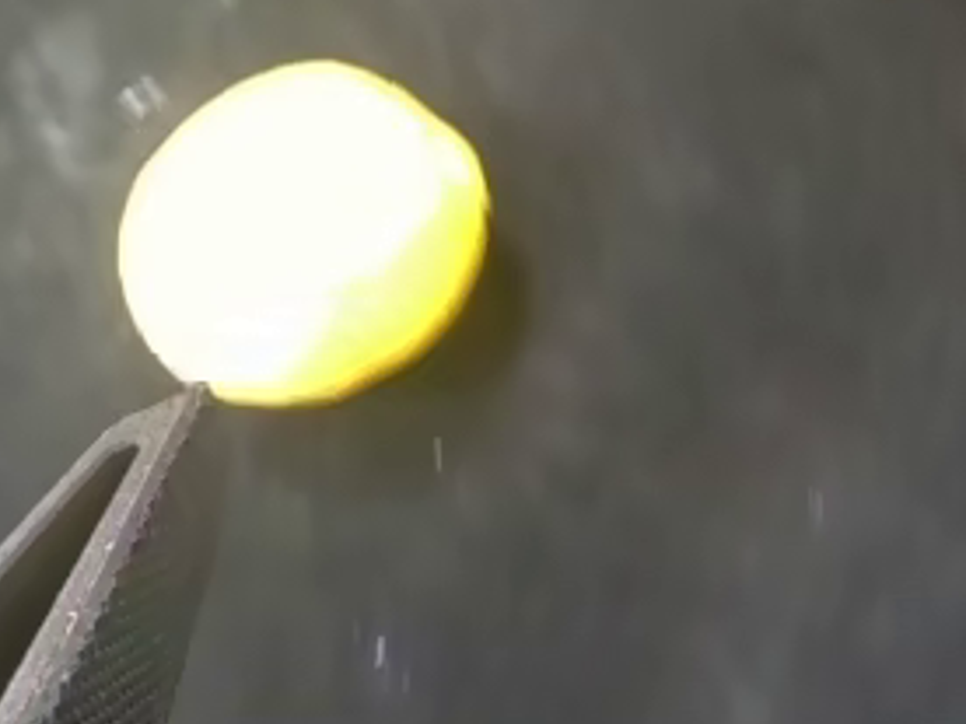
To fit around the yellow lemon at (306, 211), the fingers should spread 7.9 cm.
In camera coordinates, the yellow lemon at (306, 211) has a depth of 23.5 cm.
